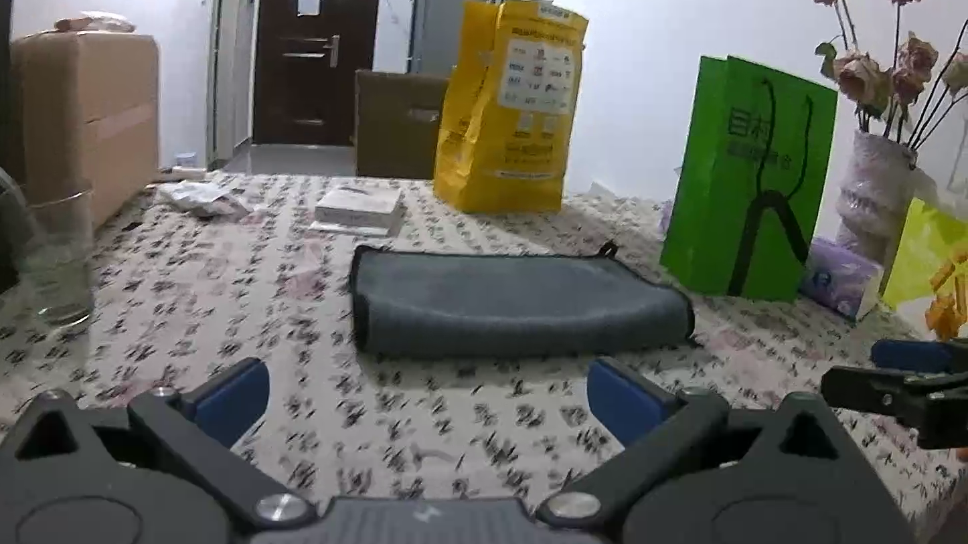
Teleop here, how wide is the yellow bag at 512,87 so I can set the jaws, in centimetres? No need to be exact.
It measures about 19cm.
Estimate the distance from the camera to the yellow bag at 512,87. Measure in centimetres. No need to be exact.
64cm or so.
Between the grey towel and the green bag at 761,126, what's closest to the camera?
It looks like the grey towel is nearer.
